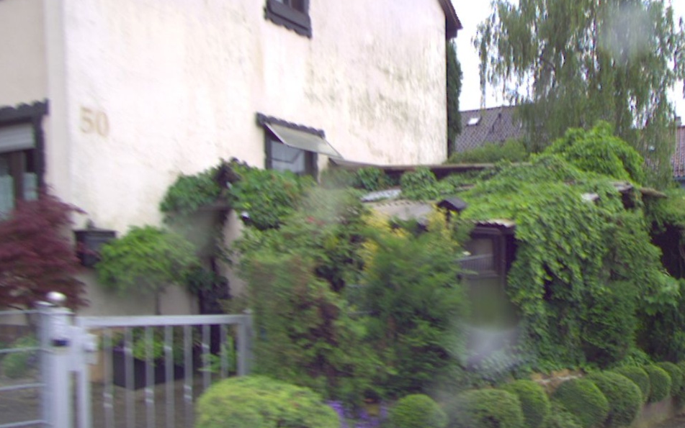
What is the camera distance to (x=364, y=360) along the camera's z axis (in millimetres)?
4807

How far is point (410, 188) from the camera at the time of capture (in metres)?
9.24

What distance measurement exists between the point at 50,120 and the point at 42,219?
1170 mm

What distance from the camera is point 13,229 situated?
694cm

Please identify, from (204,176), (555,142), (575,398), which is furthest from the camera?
(555,142)

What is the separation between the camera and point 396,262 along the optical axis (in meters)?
5.04

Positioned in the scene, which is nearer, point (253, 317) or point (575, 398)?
point (253, 317)

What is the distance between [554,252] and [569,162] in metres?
3.01

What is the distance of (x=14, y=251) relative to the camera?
6.80 m

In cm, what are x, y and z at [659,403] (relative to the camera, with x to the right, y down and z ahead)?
(336, 193, 723)

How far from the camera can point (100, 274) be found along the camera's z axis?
723cm

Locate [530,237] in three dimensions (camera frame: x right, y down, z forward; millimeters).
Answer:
(1715, 207, 6416)

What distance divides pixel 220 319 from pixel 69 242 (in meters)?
3.19

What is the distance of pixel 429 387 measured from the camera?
16.9 ft

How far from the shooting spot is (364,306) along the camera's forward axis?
5.64 metres

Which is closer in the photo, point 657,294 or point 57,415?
point 57,415

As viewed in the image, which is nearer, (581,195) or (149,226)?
(581,195)

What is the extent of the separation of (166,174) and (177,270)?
1.48 metres

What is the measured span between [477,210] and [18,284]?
171 inches

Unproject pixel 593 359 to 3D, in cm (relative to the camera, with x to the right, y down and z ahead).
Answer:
(256, 142, 705)

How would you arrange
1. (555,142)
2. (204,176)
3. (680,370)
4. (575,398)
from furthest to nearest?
(555,142) > (204,176) > (680,370) > (575,398)

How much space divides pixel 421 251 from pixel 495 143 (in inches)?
378

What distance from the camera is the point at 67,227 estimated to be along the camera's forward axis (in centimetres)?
736
